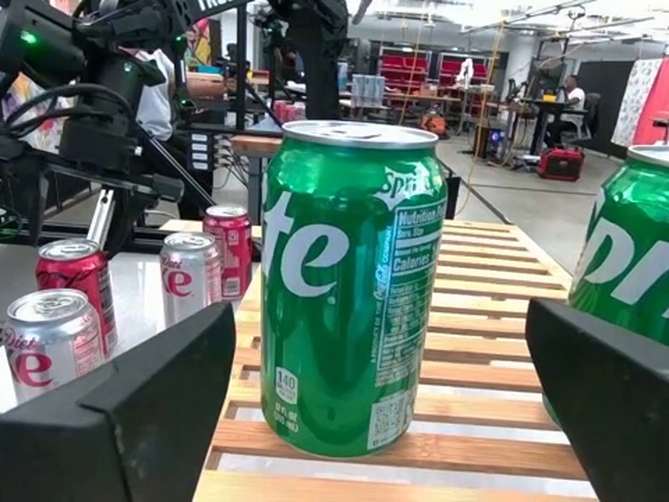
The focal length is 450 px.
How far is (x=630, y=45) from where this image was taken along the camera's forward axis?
479.4 centimetres

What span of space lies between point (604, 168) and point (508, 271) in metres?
5.78

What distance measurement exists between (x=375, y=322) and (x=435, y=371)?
0.11 m

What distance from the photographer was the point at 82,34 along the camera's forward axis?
43.3 cm

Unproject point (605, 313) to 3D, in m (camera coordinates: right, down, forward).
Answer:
(0.103, 0.024, 0.170)

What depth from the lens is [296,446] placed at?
0.598ft

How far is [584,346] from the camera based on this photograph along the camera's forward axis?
0.280ft

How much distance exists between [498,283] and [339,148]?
26.7cm

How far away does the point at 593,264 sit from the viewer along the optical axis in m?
0.17

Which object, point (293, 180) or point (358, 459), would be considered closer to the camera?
point (293, 180)

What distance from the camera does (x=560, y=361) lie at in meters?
0.09

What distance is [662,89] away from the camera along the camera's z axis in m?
4.52

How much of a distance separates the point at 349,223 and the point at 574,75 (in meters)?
5.96

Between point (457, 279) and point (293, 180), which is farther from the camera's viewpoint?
point (457, 279)

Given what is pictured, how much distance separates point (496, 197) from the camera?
4.10 meters

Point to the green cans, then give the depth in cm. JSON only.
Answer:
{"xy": [349, 285], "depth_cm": 14.8}

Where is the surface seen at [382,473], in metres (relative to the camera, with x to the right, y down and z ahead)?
(0.020, 0.092, 0.186)

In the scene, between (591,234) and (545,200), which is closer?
(591,234)
